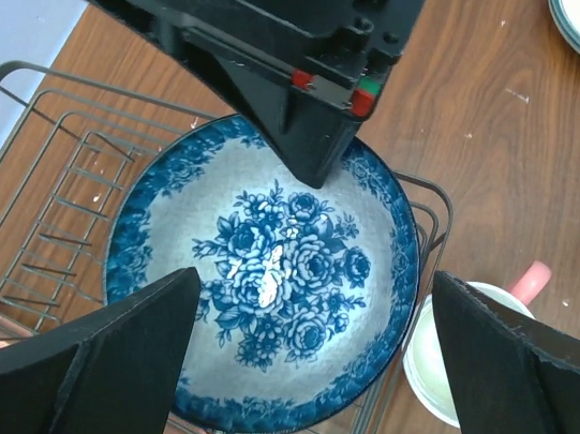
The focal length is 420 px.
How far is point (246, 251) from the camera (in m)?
0.192
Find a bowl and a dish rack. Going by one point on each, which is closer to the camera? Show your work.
Bowl: pixel (307, 270), depth: about 19.2 cm
Dish rack: pixel (84, 138), depth: about 45.9 cm
Comparison: 19.2 < 45.9
Closer to the camera: bowl
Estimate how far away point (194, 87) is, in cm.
45.7
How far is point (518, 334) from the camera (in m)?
0.087
